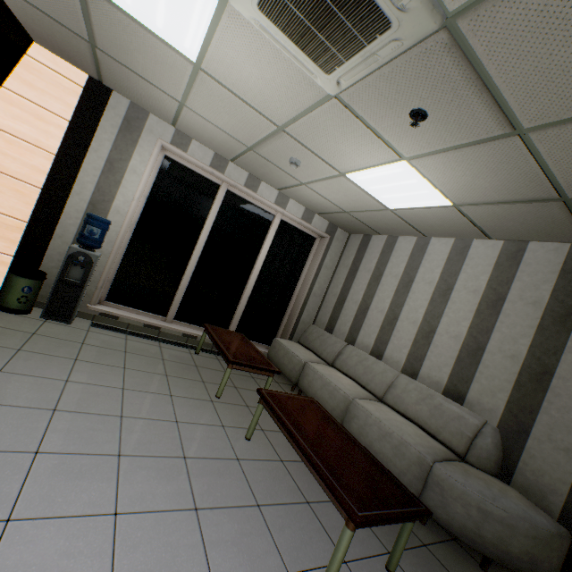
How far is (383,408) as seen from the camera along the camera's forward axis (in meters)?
3.81

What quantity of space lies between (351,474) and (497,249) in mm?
3425

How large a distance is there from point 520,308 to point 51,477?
461cm

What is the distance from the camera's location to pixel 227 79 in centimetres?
278

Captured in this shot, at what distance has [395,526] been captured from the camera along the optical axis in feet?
8.53

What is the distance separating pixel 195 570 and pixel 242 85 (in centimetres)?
372

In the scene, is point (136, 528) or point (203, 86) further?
point (203, 86)

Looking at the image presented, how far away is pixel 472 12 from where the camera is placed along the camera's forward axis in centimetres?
146

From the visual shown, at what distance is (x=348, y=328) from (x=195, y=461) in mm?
3757

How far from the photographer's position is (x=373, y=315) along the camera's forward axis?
5.14 m

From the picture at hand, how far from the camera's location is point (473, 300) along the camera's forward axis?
3.84 metres

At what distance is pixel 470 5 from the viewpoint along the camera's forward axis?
4.73 ft

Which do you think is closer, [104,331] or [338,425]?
[338,425]

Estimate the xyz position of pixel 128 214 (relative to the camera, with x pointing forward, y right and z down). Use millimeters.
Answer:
(4422, -2439, -1112)

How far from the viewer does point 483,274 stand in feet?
12.6

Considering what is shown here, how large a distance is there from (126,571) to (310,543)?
1.23 metres

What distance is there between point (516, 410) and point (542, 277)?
1.54 m

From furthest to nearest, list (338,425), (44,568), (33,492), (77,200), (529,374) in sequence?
(77,200) > (529,374) > (338,425) > (33,492) > (44,568)

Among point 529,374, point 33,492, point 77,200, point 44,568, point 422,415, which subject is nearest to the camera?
point 44,568

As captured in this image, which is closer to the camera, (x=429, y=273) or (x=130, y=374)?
(x=130, y=374)

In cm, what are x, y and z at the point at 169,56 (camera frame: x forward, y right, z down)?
(280, -114, -224)

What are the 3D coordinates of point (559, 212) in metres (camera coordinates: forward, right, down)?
(2.73, 2.61, -0.70)

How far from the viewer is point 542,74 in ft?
5.27
